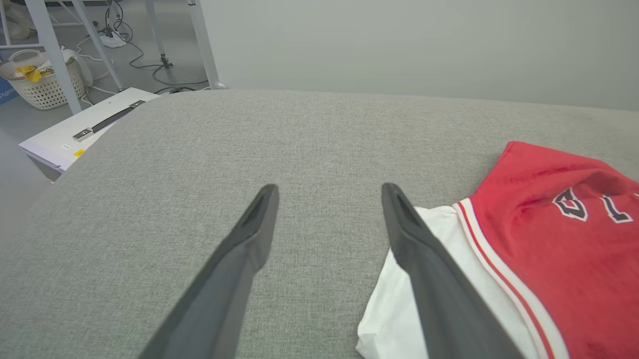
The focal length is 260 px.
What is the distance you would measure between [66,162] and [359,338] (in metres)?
0.67

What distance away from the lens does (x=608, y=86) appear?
53.5 cm

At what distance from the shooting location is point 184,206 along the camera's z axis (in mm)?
226

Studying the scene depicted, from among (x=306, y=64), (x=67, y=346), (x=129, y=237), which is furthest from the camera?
(x=306, y=64)

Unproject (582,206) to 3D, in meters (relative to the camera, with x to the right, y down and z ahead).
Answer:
(0.242, 0.025, 0.230)

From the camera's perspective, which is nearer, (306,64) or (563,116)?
(563,116)

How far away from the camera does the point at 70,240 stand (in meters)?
0.20

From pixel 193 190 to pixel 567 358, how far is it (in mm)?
300

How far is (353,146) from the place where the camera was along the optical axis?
28.5 cm

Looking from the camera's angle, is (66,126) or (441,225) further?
(66,126)

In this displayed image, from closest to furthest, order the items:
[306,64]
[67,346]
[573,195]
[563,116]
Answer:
[67,346] < [573,195] < [563,116] < [306,64]

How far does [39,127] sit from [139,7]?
1664 mm

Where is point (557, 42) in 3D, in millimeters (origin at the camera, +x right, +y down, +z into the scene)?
(473, -273, 489)

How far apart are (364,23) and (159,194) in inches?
18.94

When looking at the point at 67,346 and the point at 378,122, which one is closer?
the point at 67,346

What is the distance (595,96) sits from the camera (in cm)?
55.5

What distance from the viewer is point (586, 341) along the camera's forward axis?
0.16 meters

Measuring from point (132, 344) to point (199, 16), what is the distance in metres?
0.59

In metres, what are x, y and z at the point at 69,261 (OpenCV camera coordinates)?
(-0.190, 0.063, 0.191)

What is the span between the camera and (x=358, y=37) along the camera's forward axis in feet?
1.72

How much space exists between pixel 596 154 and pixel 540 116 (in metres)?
0.09

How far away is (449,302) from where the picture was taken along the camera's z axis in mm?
63

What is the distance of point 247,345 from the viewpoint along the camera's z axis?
15.8 centimetres
